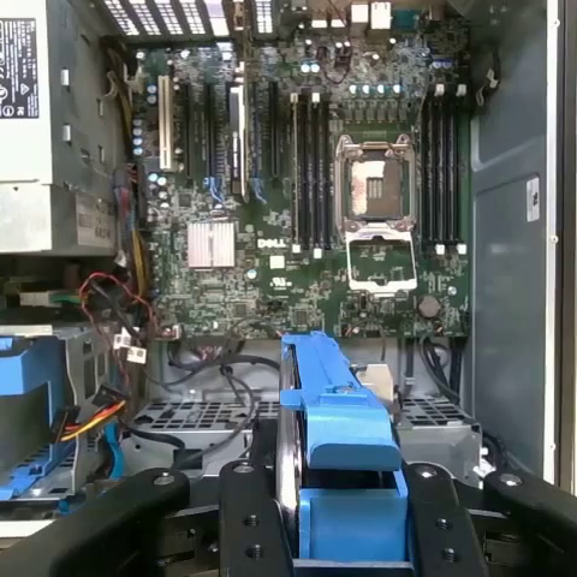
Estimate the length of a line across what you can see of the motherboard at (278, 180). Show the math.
Real size ≈ 32.0 cm
Endpoints: (139, 183), (467, 176)
Apparent size = √((467 − 139)² + (183 − 176)²) = 328 px
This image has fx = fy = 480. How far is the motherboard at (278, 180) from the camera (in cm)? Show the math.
Depth = focal length × real size / apparent size = 480 × 32.0 / 328 = 46.8 cm
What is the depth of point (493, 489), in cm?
10.8
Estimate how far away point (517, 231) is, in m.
0.370
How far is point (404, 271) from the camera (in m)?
0.471
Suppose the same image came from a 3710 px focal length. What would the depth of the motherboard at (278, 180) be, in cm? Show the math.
Depth = focal length × real size / apparent size = 3710 × 32.0 / 328 = 362.0 cm
